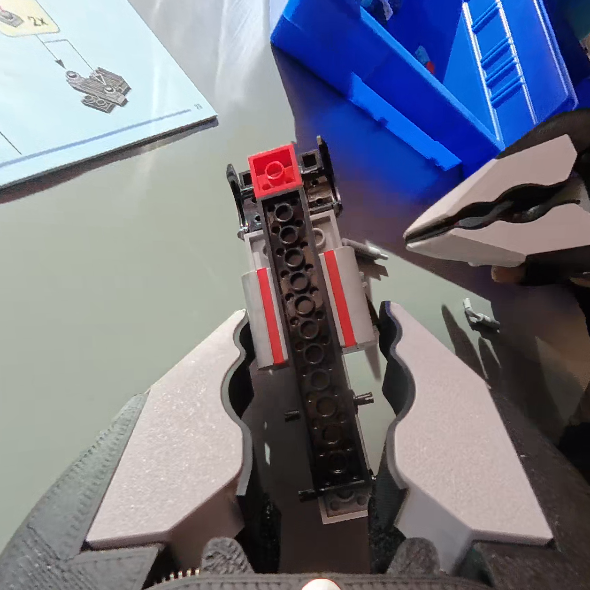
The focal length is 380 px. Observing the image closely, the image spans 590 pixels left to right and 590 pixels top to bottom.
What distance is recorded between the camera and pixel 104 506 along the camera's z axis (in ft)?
0.21

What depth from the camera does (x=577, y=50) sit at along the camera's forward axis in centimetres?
50.3

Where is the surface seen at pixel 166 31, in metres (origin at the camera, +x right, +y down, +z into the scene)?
(-0.062, -0.126, 0.214)

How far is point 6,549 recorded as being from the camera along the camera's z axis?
0.190 ft

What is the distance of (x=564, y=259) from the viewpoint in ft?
0.66

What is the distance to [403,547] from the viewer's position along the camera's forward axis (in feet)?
0.18

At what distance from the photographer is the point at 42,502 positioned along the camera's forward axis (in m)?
0.07

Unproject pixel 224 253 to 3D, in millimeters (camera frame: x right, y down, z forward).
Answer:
(-31, -16, 177)

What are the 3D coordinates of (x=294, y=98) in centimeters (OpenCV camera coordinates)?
(0.2, -11.9, 26.1)

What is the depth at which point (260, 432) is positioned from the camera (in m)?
0.15

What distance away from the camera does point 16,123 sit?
148mm

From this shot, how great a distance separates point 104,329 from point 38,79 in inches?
3.85

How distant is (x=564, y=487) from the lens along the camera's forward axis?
6.2 centimetres
